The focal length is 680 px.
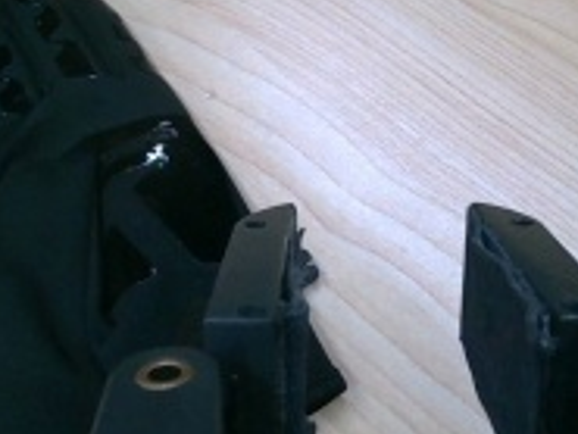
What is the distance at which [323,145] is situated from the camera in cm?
23.3

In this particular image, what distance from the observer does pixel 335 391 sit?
0.619 ft

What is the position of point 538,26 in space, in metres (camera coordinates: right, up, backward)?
(0.093, 0.071, -0.248)

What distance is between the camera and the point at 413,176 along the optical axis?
0.732ft

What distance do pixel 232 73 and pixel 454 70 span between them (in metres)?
0.08

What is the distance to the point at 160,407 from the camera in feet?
0.22

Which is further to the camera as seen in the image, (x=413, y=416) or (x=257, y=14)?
(x=257, y=14)

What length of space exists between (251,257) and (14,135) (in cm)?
17.3

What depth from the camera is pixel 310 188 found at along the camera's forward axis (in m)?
0.23

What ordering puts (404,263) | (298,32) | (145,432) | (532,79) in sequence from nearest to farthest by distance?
1. (145,432)
2. (404,263)
3. (532,79)
4. (298,32)

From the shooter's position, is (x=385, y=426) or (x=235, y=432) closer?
(x=235, y=432)

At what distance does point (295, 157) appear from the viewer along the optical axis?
23.2 centimetres

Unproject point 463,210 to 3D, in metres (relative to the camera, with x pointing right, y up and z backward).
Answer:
(0.056, 0.002, -0.216)

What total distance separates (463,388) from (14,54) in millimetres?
196

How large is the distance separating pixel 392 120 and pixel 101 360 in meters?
0.12

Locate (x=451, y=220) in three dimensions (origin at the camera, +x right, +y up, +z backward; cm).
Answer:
(5.2, -0.1, -21.4)

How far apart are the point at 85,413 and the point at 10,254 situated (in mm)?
57

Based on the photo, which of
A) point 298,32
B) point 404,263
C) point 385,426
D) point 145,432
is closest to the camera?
point 145,432

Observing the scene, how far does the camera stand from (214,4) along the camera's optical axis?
271 millimetres

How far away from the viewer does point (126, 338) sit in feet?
0.64

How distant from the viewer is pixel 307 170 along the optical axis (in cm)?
22.9

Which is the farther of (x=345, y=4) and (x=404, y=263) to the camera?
(x=345, y=4)
